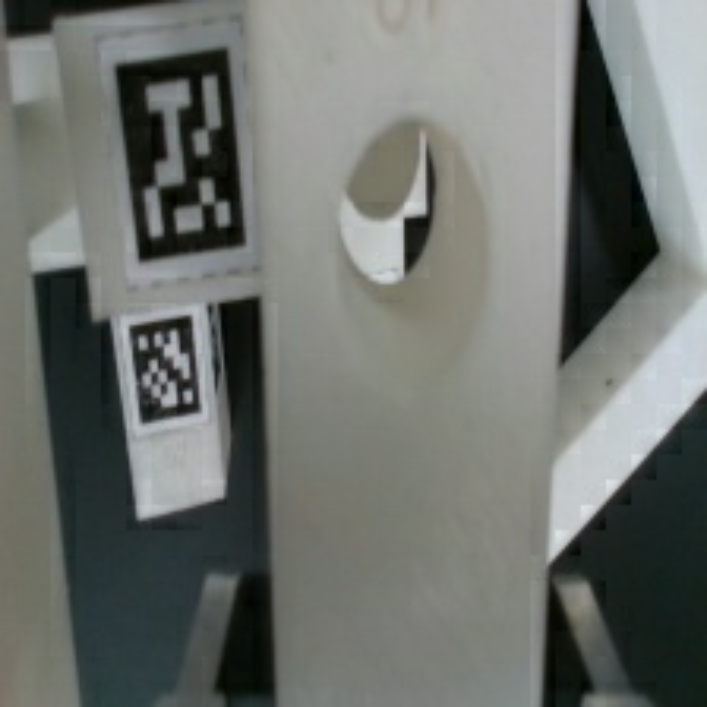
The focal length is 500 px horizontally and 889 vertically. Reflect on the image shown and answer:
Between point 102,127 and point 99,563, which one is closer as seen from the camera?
point 102,127

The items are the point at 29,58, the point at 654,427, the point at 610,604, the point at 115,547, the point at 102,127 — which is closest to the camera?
the point at 102,127

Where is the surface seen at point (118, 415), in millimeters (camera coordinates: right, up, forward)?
(-98, -15, 203)

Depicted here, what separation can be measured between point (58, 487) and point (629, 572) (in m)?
0.253

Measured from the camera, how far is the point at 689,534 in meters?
0.232

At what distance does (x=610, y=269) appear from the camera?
205 millimetres

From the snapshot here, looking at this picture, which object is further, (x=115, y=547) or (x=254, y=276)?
(x=115, y=547)

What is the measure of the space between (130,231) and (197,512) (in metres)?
0.134

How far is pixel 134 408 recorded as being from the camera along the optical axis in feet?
0.560

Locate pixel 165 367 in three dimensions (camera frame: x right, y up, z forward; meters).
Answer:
(-0.066, -0.004, 0.170)

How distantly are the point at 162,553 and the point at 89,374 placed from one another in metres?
0.052

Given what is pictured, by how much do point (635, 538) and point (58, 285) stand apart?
253mm

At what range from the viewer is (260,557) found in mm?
219

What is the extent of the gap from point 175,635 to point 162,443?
0.243 feet

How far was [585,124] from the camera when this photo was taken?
0.636ft

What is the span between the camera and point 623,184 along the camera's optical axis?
0.199 metres

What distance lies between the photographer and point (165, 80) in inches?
3.47

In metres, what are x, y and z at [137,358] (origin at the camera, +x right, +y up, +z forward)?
(-0.074, -0.002, 0.168)

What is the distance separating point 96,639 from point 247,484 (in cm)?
8.0

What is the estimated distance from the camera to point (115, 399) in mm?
202

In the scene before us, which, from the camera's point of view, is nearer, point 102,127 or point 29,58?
point 102,127

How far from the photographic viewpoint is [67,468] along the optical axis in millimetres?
206

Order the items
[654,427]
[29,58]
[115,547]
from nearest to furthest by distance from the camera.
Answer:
[29,58], [654,427], [115,547]
